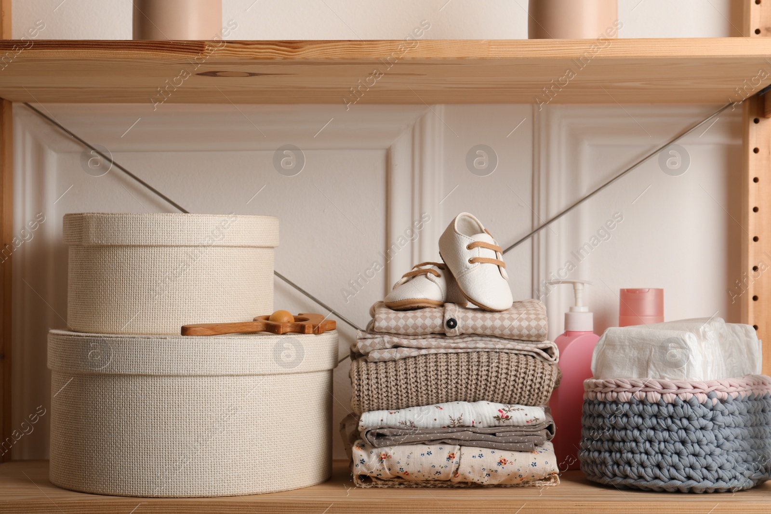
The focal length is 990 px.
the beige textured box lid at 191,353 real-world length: 28 centimetres
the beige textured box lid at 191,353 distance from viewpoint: 96 centimetres
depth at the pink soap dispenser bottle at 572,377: 110 centimetres
